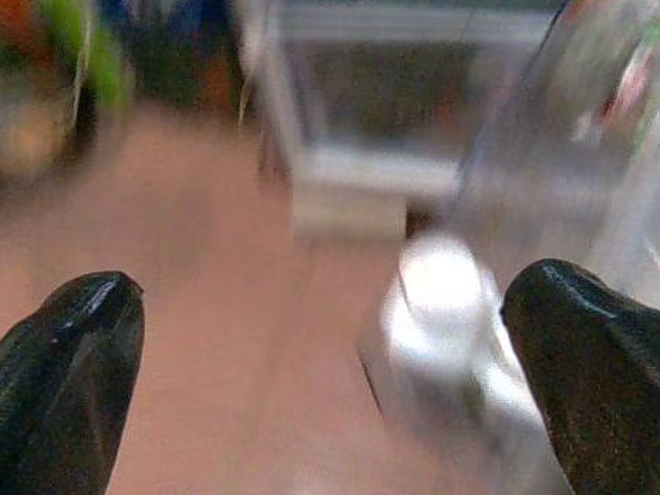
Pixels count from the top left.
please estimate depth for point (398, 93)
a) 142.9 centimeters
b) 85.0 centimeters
b) 85.0 centimeters
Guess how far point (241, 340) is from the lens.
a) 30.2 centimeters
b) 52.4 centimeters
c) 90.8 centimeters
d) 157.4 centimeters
c) 90.8 centimeters
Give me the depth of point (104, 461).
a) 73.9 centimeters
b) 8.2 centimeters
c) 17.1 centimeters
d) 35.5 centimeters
b) 8.2 centimeters
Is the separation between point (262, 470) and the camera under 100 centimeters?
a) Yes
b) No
a) Yes
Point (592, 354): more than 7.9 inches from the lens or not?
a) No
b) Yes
a) No
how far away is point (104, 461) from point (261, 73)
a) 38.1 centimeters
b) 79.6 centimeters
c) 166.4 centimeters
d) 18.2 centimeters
b) 79.6 centimeters
